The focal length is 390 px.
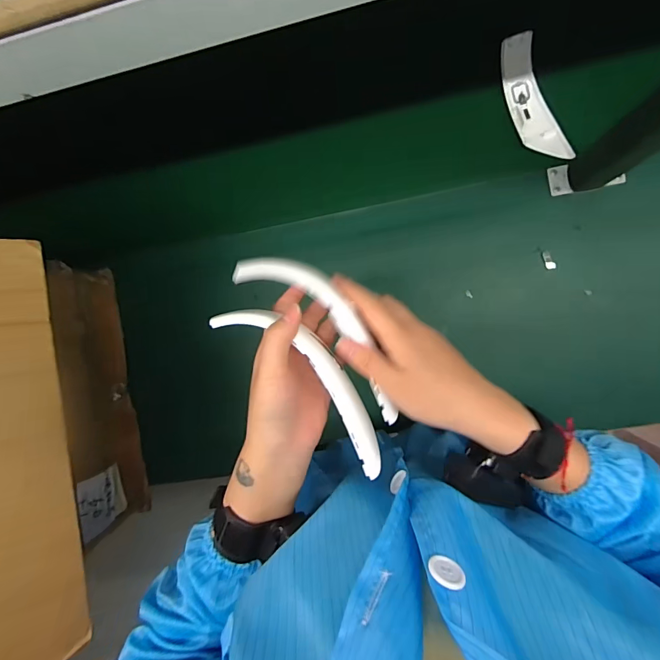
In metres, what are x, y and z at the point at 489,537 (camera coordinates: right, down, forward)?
(0.104, 0.134, 0.256)

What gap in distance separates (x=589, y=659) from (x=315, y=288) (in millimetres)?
273

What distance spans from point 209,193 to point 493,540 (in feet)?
2.064

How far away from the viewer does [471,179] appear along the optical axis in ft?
1.967

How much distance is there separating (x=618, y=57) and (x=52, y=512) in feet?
2.591

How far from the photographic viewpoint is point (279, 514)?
0.334 m

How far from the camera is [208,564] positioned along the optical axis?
33.1cm

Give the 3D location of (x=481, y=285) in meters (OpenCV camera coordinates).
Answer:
(0.247, -0.074, 0.622)

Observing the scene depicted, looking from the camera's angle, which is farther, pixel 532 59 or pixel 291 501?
pixel 532 59

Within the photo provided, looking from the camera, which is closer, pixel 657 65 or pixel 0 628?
pixel 0 628

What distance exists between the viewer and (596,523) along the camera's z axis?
0.965 feet

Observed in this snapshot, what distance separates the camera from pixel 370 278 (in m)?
0.660

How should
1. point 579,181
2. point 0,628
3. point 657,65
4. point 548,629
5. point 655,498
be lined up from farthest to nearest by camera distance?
point 579,181 → point 657,65 → point 0,628 → point 655,498 → point 548,629

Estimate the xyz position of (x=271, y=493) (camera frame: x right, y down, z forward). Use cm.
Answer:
(-4.5, 12.8, 32.0)

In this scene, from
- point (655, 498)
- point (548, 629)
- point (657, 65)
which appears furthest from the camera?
point (657, 65)

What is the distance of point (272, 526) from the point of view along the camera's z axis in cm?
33.1

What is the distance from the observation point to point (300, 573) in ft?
0.819

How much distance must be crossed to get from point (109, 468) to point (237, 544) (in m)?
0.418

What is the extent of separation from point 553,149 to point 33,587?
779 mm

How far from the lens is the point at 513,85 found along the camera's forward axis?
55.1cm

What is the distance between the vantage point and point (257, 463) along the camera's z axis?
314mm

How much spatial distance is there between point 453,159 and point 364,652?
0.615m

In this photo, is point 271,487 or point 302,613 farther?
point 271,487
